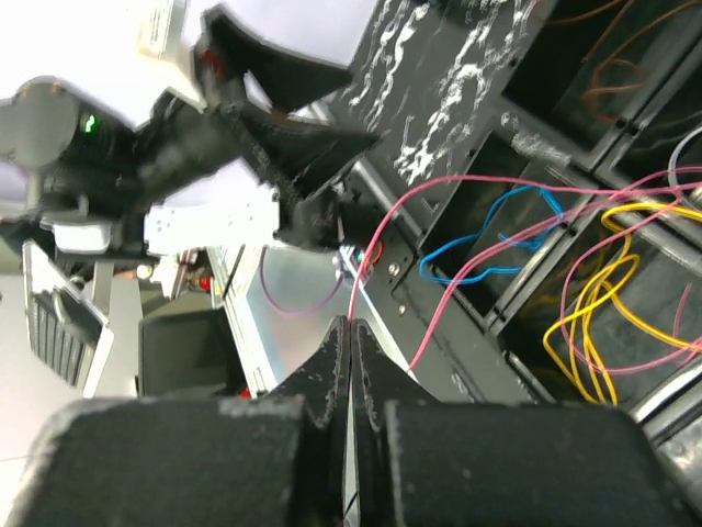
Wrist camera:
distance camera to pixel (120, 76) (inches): 24.8
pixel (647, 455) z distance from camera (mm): 31
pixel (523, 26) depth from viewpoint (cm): 43.5
